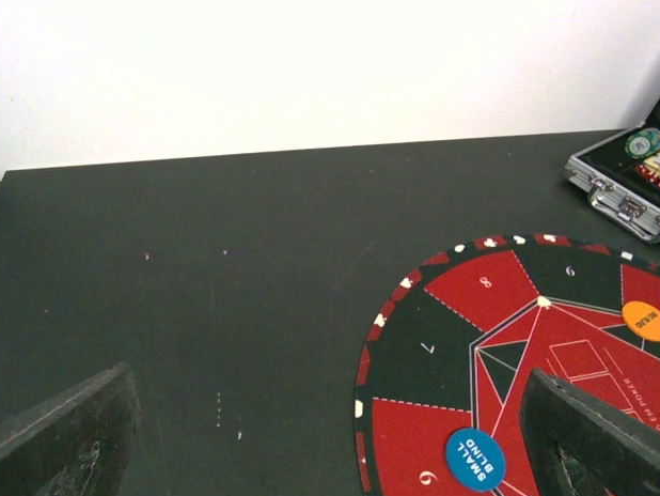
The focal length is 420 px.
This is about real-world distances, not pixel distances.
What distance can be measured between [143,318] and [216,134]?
27.6 centimetres

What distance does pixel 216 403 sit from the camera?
35.9cm

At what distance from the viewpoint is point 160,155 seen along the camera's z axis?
0.571 m

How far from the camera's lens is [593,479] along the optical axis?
0.071 meters

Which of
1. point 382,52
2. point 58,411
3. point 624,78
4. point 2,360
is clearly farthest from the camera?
point 624,78

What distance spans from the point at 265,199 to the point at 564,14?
1.534 ft

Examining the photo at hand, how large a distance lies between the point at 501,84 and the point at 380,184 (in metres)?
0.241

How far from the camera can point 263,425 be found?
13.75 inches

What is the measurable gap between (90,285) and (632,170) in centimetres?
72.8

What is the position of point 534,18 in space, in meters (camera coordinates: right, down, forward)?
(0.270, -0.302, 0.548)

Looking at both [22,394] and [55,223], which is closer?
[22,394]

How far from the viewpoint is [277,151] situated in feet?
1.988

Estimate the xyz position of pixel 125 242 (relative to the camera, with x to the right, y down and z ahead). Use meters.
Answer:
(-0.232, -0.007, 0.472)

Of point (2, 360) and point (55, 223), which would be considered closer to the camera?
point (2, 360)

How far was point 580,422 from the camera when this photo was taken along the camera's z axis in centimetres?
7.2

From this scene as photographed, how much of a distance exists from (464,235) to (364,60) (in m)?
0.258

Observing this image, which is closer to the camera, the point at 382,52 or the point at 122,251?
the point at 122,251

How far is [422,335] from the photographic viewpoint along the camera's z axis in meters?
0.418

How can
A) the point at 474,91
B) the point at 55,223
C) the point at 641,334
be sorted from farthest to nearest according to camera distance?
the point at 474,91, the point at 55,223, the point at 641,334

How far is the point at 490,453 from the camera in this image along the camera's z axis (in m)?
0.343

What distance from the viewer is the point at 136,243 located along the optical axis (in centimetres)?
47.2

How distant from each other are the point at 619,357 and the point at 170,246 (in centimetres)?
48.8

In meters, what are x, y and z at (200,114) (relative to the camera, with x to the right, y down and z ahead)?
(-0.169, -0.173, 0.543)
